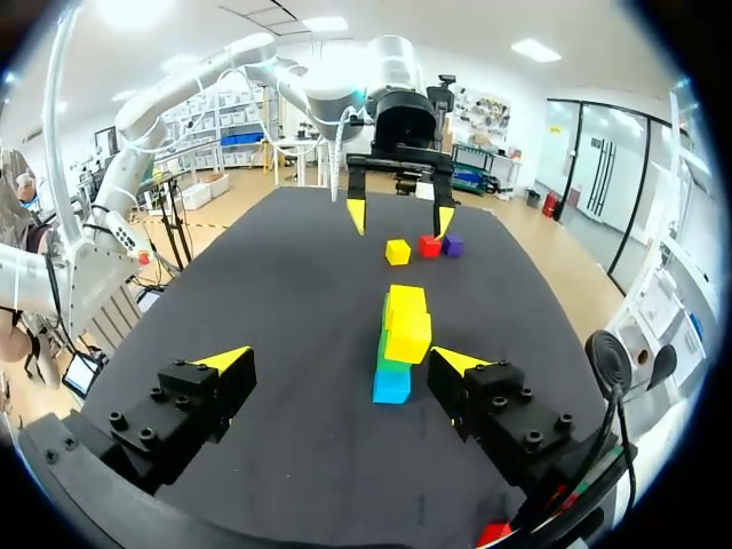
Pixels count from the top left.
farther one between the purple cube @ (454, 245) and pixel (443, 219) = purple cube @ (454, 245)
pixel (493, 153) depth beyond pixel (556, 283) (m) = 1.75
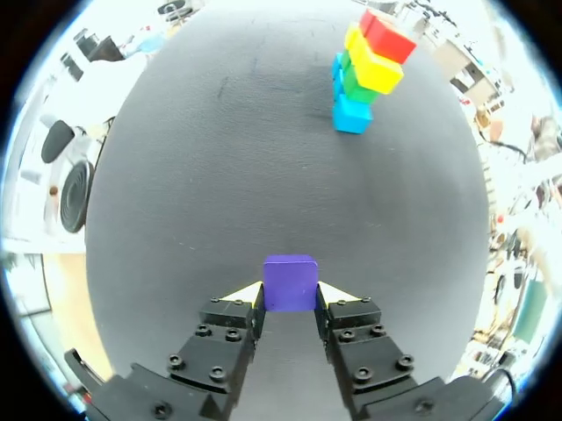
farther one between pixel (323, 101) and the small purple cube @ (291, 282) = pixel (323, 101)
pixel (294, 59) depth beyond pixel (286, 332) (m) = 0.04
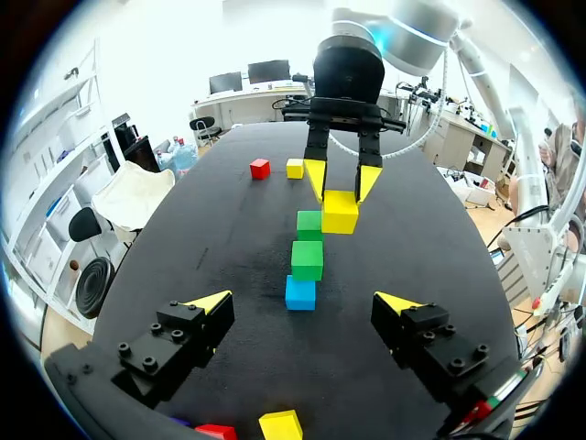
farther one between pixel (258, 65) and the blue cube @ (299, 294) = pixel (258, 65)
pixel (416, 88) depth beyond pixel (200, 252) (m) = 1.15
